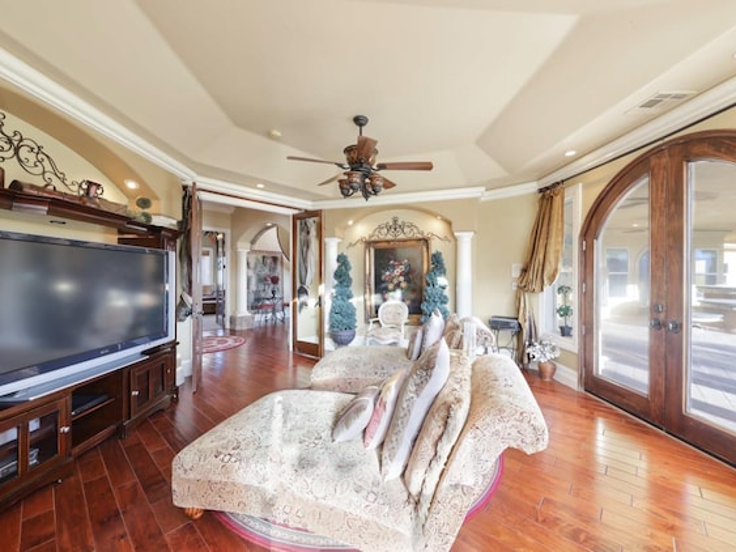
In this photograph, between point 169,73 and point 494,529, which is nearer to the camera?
point 494,529

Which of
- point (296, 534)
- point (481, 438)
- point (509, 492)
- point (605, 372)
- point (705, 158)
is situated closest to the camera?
point (481, 438)

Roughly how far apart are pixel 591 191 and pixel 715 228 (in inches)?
49.9

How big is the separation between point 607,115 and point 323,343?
450 cm

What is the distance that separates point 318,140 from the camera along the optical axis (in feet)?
11.9

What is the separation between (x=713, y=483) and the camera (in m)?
2.08

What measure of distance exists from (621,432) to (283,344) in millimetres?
5017

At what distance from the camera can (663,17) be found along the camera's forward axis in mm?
1788

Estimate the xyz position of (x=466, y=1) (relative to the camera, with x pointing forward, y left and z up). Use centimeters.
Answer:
(181, -56, 156)

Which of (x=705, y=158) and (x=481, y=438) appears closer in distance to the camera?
(x=481, y=438)

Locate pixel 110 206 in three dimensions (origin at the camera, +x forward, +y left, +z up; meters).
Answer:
(2.74, 2.13, 0.58)

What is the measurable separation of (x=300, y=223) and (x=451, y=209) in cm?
252

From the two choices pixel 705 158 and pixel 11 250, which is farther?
pixel 705 158

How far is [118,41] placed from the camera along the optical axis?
7.21 ft

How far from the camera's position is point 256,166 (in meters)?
4.09

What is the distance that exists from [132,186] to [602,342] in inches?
208

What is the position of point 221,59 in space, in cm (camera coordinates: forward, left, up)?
(237, 106, 157)

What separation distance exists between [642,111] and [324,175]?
3.63 metres

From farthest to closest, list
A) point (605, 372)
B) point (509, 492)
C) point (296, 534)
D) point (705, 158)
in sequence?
point (605, 372) → point (705, 158) → point (509, 492) → point (296, 534)

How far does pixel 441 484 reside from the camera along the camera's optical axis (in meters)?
1.41

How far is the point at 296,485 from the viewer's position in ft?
5.31

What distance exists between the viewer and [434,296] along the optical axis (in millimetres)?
4878

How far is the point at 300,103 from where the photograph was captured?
9.54 ft
